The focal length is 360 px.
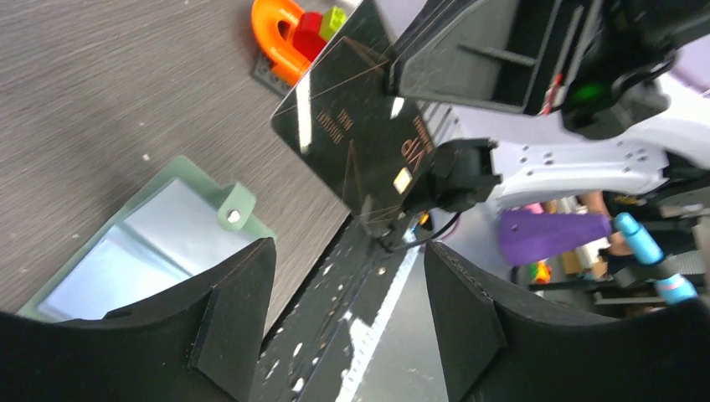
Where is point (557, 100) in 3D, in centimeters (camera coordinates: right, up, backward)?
(9.8, 4.9, -17.4)

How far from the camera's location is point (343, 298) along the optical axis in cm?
42.9

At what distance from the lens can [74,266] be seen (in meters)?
0.246

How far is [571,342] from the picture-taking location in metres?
0.050

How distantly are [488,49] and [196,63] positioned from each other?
0.302 meters

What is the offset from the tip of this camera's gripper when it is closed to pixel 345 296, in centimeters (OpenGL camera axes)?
(-0.8, -9.5, -28.2)

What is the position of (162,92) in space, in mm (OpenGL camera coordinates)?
(-172, 98, -323)

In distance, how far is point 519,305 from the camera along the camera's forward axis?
0.078m

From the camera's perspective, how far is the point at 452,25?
13.4cm

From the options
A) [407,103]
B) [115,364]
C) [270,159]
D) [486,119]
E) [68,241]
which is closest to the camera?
[115,364]

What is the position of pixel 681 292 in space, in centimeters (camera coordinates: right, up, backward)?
(57.4, -15.9, -62.9)

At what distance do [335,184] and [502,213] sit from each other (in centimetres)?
78.0

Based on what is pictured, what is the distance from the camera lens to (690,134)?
0.325 metres

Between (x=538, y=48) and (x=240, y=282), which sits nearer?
(x=240, y=282)

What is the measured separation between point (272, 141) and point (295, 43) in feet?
0.387

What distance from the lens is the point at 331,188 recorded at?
5.27 inches

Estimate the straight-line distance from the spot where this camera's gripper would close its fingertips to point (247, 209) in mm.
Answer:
149

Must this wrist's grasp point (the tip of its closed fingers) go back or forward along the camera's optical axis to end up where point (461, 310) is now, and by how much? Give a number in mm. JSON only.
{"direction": "back", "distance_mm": 50}

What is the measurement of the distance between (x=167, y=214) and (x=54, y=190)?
2.95 inches

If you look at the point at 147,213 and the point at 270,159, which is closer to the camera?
the point at 147,213

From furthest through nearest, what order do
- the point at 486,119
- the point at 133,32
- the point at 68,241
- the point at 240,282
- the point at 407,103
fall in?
the point at 486,119, the point at 133,32, the point at 68,241, the point at 407,103, the point at 240,282

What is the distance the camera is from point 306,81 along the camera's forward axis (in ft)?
0.379

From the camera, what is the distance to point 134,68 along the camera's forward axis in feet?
1.015

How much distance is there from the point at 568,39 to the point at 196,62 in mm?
324

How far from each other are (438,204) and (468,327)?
1.337 feet

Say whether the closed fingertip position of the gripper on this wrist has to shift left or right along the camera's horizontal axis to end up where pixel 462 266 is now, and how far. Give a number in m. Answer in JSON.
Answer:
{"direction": "right", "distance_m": 0.035}

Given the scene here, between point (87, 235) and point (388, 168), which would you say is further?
point (87, 235)
